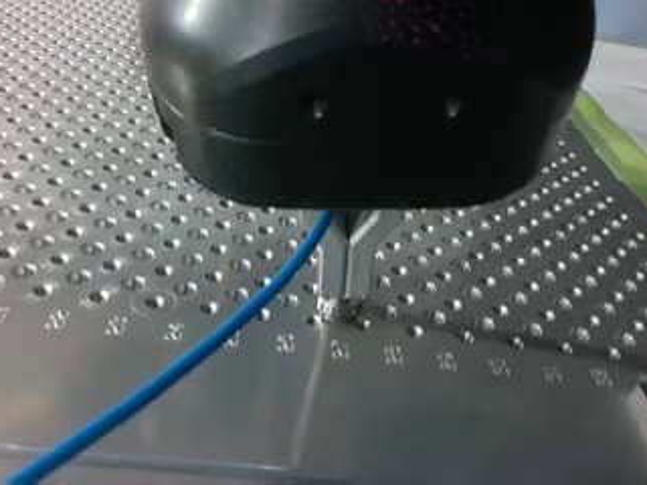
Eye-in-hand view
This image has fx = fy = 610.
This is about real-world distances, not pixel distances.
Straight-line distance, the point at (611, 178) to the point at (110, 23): 397 mm.
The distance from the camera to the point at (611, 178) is 402 mm.
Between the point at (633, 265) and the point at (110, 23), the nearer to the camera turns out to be the point at (633, 265).
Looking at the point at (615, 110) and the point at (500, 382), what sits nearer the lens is the point at (500, 382).
